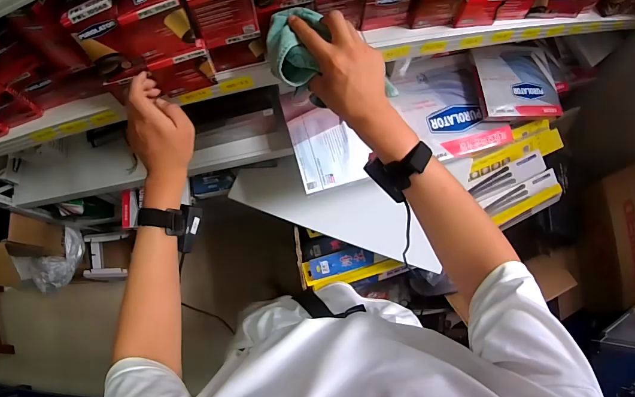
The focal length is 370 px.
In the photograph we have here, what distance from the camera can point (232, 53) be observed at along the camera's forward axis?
463 mm

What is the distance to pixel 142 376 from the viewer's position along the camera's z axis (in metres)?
0.33

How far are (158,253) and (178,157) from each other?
0.13 metres

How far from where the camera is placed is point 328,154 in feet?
2.49

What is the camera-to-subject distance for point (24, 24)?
11.10 inches

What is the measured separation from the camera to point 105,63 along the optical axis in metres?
0.38

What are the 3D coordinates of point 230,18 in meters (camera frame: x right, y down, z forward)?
(-0.096, -0.211, 0.386)

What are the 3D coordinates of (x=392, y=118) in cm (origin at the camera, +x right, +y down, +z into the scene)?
(9.2, -9.2, 42.8)

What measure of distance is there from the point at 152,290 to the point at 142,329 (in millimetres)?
52

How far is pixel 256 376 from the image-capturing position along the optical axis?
13.58 inches

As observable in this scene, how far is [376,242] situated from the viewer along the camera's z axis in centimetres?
89.9

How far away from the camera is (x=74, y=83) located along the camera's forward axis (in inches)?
16.63

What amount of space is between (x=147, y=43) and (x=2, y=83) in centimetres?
24.3

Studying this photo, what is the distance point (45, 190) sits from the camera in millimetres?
788

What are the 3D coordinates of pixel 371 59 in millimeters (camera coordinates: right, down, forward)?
(68, -160, 410)

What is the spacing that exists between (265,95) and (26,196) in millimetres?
707
